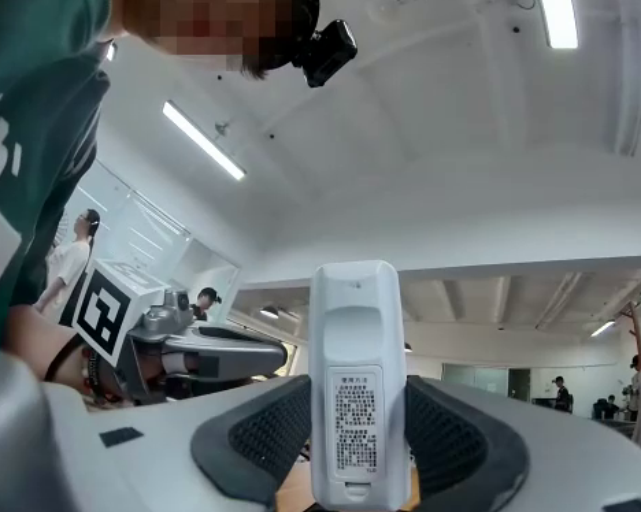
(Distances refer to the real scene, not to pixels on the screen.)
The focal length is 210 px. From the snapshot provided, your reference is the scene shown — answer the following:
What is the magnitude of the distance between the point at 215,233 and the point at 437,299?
188.65 inches

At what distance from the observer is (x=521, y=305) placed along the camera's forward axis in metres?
3.326

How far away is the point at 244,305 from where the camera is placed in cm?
587.9

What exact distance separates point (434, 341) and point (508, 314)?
7.694ft

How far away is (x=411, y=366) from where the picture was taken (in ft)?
17.939

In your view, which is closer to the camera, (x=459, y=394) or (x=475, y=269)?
(x=459, y=394)

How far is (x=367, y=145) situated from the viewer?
8.199 feet

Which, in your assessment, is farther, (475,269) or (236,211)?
(236,211)

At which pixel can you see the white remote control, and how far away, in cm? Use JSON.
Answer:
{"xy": [358, 375], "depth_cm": 8.2}

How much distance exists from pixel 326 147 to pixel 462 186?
71.68 inches

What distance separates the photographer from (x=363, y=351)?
8.8 cm

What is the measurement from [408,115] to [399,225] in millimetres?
1318

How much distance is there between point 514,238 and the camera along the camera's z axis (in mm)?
1186

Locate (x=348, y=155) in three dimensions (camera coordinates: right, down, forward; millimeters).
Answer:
(351, -1393, 2704)

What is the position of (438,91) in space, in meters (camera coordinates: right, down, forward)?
(1.146, -1.780, 1.641)

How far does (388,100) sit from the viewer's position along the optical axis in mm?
1957

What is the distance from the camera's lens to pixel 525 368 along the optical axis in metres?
3.451

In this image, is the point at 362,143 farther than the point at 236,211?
No
